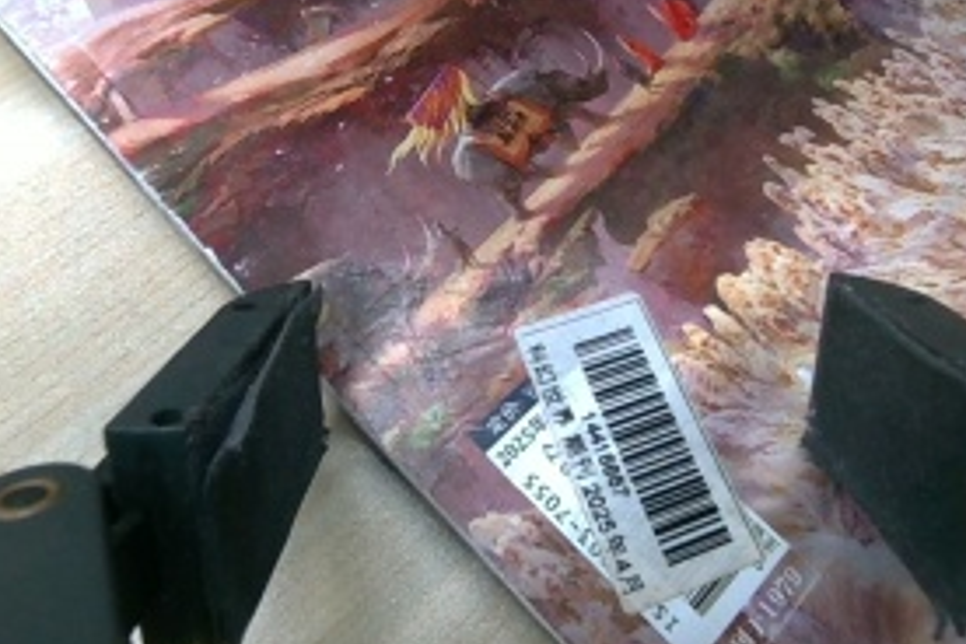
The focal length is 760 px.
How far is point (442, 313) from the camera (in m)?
0.113
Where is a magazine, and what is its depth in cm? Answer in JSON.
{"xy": [792, 68], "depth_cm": 13.8}
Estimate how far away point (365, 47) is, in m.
0.136
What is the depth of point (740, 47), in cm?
14.0
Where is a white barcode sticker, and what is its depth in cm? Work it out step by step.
Pixel: (663, 516)
Endpoints: (562, 317), (698, 589)
Span in pixels = sqrt((698 - 562)^2 + (589 - 317)^2) = 304 px
Actual span ≈ 4.1 cm
Distance = focal length * actual span / span in pixels = 760 * 4.1 / 304 = 10.2 cm
